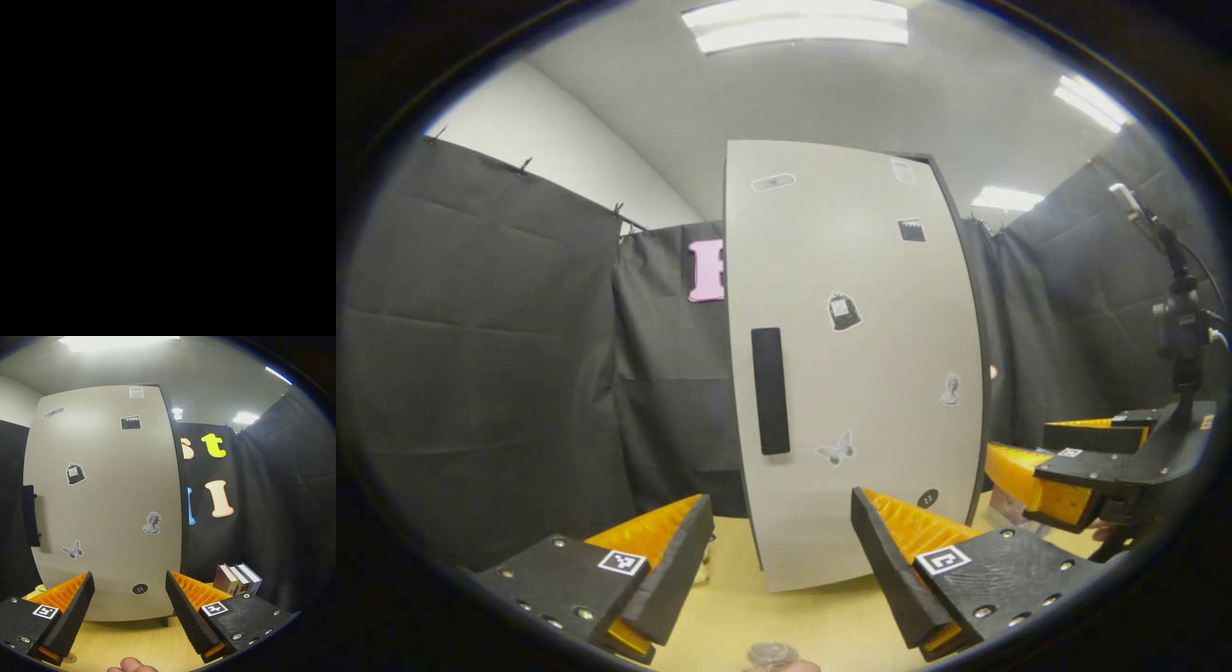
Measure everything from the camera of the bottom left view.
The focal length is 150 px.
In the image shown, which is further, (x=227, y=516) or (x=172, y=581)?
(x=227, y=516)

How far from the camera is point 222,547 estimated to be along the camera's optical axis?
1.016 meters

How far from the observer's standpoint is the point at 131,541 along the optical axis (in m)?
0.291

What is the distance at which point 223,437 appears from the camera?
1.235m

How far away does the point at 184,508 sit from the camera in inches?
13.13

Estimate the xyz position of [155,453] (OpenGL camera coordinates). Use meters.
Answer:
(-0.021, 0.124, -0.310)

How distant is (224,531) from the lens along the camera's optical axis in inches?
40.98

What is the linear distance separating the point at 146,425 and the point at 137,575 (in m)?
0.389

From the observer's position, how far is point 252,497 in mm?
986

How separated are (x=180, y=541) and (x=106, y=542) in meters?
0.163

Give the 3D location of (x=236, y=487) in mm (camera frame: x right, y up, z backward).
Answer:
(558, 152, -1113)

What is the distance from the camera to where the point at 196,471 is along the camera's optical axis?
1.147 m

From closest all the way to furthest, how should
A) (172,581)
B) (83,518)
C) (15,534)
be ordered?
(172,581)
(83,518)
(15,534)

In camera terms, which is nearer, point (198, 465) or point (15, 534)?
point (15, 534)

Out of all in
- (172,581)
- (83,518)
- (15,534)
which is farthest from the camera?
(15,534)

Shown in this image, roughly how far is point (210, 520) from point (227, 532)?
0.535ft

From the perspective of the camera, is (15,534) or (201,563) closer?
(15,534)

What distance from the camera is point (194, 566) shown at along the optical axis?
989 millimetres

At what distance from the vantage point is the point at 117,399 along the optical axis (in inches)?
10.83

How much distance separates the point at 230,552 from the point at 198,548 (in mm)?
267

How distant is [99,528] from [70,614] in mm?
230

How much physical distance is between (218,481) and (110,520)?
1028mm

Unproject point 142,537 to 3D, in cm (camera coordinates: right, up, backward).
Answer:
(-5.1, -7.7, -29.9)
